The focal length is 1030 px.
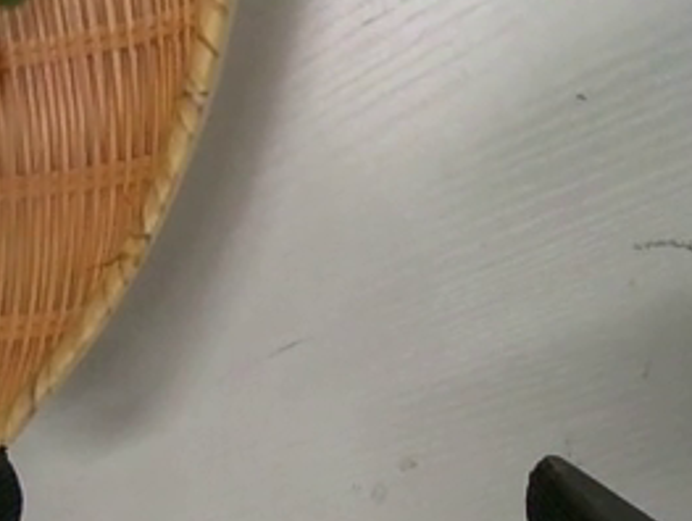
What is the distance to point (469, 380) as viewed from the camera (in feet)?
0.998

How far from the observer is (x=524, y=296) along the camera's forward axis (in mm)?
293

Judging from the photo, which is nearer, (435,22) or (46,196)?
(435,22)

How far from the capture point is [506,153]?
0.283 m

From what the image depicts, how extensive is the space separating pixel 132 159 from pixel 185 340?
6.7 centimetres

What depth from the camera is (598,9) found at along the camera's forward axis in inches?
10.53

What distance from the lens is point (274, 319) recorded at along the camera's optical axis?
0.317 m

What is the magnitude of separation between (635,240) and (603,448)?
6.2 cm

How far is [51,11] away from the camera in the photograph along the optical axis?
0.300 metres

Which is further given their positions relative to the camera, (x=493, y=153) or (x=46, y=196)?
(x=46, y=196)

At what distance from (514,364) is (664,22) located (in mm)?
100

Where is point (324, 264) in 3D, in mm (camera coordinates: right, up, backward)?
(-6, -2, -307)

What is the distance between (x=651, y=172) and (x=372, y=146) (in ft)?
0.247

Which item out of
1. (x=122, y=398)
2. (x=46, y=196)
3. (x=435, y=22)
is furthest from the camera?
(x=122, y=398)

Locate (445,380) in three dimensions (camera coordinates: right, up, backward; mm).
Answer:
(30, -36, -306)

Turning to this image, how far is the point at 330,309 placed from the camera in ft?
1.020

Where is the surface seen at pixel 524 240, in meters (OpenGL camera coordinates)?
(0.049, 0.005, -0.288)

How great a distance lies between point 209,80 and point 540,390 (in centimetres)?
12.8

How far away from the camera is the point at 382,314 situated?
306 millimetres

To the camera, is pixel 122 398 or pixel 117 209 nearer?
pixel 117 209

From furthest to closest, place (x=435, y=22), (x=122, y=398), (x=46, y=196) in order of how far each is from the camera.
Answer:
1. (x=122, y=398)
2. (x=46, y=196)
3. (x=435, y=22)

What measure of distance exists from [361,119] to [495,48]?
0.041 metres

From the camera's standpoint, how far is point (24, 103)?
12.19 inches
